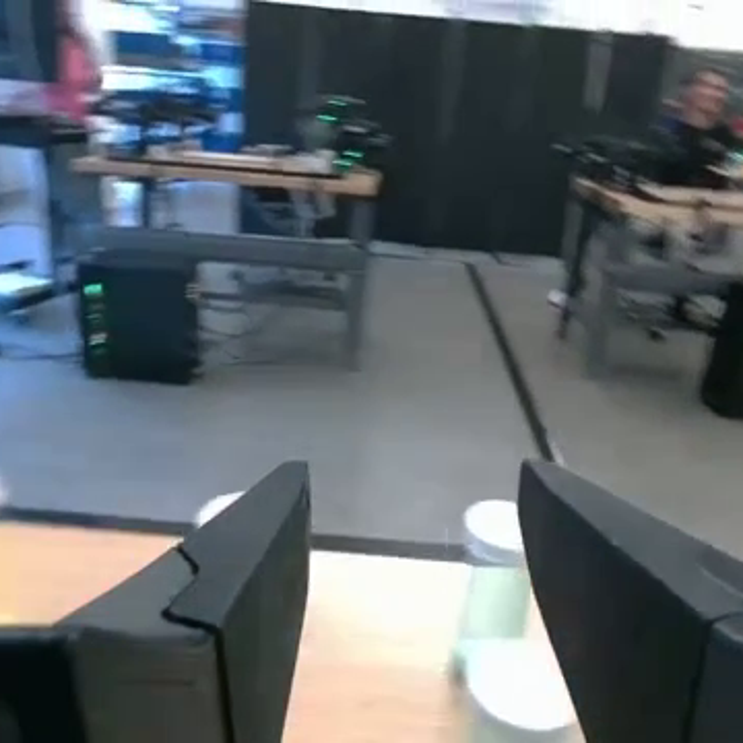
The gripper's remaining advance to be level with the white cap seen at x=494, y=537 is 0.081 m.
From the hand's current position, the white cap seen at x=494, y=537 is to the right.
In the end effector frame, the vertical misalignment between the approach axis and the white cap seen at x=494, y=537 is 0.065 m down.
